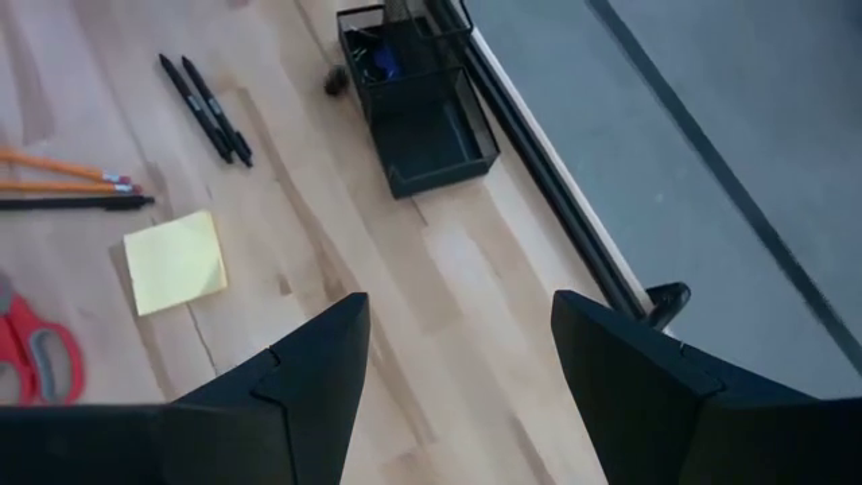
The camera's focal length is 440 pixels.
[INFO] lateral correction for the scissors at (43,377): left
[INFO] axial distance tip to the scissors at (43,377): 19.9 centimetres
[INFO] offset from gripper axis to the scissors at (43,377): 32.9 centimetres to the left, 17.4 centimetres down
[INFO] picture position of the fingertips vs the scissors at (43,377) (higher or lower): higher
